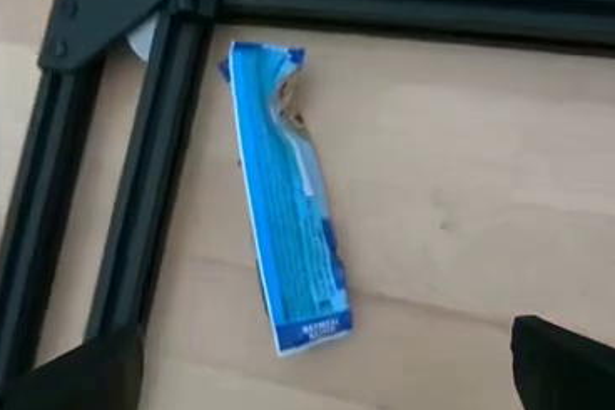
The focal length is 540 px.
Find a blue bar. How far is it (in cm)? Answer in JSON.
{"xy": [289, 193], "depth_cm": 22.0}
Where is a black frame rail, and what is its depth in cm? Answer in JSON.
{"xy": [147, 173], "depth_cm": 24.4}
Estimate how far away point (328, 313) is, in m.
0.219
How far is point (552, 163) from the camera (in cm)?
22.1
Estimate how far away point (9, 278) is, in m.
0.255
